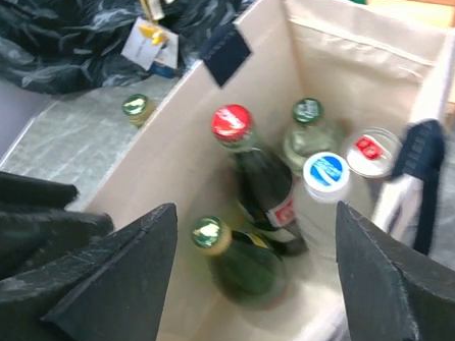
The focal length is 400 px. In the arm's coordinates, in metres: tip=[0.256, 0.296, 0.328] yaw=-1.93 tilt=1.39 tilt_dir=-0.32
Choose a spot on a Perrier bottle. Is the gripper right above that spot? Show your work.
Perrier bottle: at (247, 269)
Where the gripper would land: (336, 327)
Error right in the image ≈ -0.062 m
Error up in the image ≈ 0.034 m
Image right, in the arm's axes = (cos(yaw), sin(yaw)) = (cos(-1.93), sin(-1.93)) = (-0.352, -0.936)
Image up, in the arm's axes = (-sin(yaw), cos(yaw)) = (0.936, -0.352)
Move = error right × image right + error up × image up = -0.062 × (-0.352, -0.936) + 0.034 × (0.936, -0.352) = (0.054, 0.046) m
Goal = tip + move = (0.256, 0.296) + (0.054, 0.046) = (0.310, 0.342) m
Length of the move = √(0.054² + 0.046²) = 0.071 m
Lined up (within 0.02 m)? 0.071 ≥ 0.02, so no
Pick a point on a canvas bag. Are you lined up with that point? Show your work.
Canvas bag: at (378, 69)
Where the gripper would land: (336, 327)
Error right in the image ≈ 0.064 m
Error up in the image ≈ 0.154 m
Image right, in the arm's axes = (cos(yaw), sin(yaw)) = (cos(-1.93), sin(-1.93)) = (-0.352, -0.936)
Image up, in the arm's axes = (-sin(yaw), cos(yaw)) = (0.936, -0.352)
Move = error right × image right + error up × image up = 0.064 × (-0.352, -0.936) + 0.154 × (0.936, -0.352) = (0.122, -0.114) m
Goal = tip + move = (0.256, 0.296) + (0.122, -0.114) = (0.378, 0.182) m
Length of the move = √(0.122² + (-0.114)²) = 0.167 m
Lined up (within 0.02 m)? 0.167 ≥ 0.02, so no
